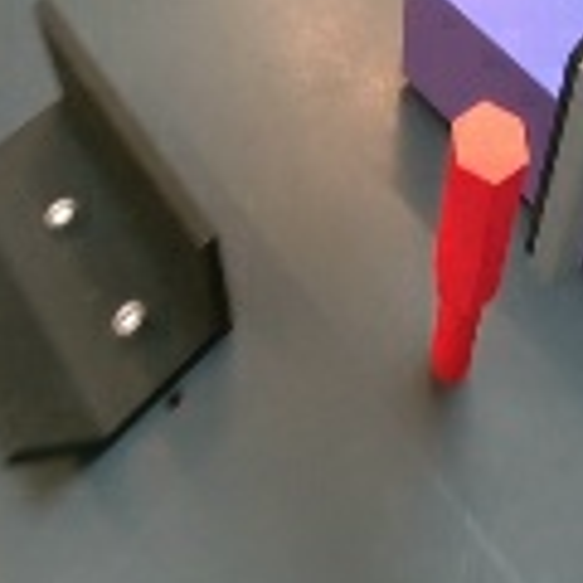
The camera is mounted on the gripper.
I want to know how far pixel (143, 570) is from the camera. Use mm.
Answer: The depth is 267 mm.
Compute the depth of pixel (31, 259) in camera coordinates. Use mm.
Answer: I'd say 312 mm.
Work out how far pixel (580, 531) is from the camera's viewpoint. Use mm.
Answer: Roughly 262 mm.
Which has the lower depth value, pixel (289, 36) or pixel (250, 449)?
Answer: Pixel (250, 449), I think.
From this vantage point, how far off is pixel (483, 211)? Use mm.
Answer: 208 mm, roughly.
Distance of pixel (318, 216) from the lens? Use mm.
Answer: 321 mm or so.
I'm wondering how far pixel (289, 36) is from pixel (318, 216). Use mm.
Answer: It's about 82 mm.
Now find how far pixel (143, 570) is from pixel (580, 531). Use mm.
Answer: Approximately 151 mm.
